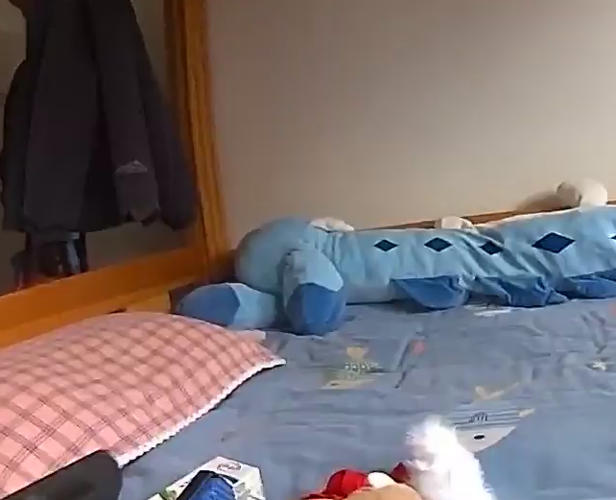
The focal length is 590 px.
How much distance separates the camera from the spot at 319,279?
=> 1.23 m.
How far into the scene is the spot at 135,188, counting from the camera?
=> 1.25 m.
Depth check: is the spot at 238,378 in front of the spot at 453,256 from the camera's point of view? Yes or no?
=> Yes.
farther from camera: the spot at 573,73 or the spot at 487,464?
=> The spot at 573,73.
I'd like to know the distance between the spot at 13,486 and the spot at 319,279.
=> 0.83 m.
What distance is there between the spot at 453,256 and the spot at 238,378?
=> 0.58 m.
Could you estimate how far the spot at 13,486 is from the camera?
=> 0.47 m.
